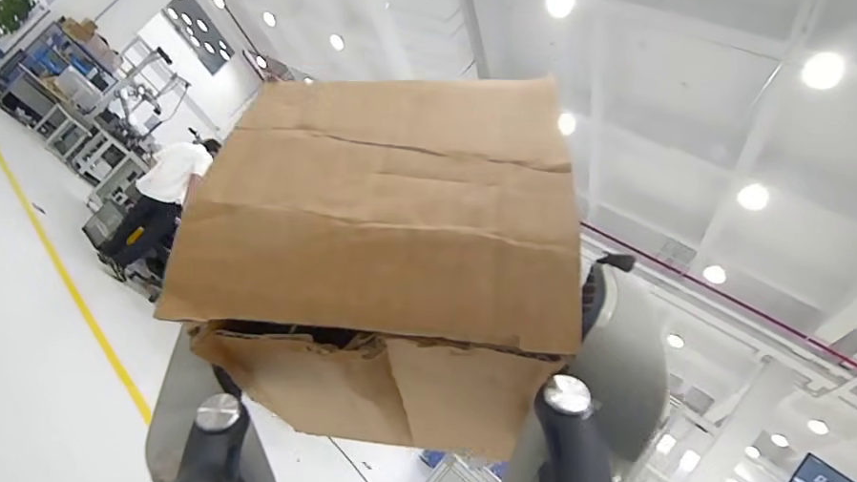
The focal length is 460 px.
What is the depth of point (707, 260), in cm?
440.6
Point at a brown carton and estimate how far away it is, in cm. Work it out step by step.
Pixel: (393, 234)
Endpoints: (167, 269), (580, 269)
Apparent size = 580 - 167 = 413 px
Actual size ~ 7.6 cm
Depth = focal length * actual size / apparent size = 460 * 7.6 / 413 = 8.5 cm
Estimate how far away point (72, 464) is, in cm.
171.9
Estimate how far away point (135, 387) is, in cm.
256.0
